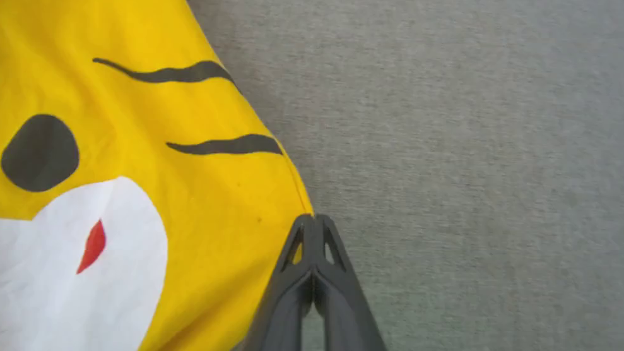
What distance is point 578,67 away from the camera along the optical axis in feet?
0.672

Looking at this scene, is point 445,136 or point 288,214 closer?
point 288,214

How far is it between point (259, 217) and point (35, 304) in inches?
3.84

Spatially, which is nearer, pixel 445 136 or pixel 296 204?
pixel 296 204

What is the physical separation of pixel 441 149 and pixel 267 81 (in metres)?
0.103

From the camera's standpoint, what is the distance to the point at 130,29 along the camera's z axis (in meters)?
0.156

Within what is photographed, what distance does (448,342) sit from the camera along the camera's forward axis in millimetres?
138

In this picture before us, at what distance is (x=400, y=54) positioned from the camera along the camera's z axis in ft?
0.627

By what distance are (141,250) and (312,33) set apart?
14.9 centimetres

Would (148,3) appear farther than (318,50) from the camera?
No

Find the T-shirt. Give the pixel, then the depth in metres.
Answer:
(194, 109), 0.147 metres

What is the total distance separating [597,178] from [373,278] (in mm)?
147

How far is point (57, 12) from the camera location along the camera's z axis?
157 mm

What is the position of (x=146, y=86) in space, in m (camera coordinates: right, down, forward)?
(-0.080, -0.043, 0.150)

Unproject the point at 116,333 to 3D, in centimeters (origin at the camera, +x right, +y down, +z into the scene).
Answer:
(-7.2, 5.8, 11.2)

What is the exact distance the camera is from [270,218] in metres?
0.131

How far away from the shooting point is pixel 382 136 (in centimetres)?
17.0

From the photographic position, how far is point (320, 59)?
182 mm
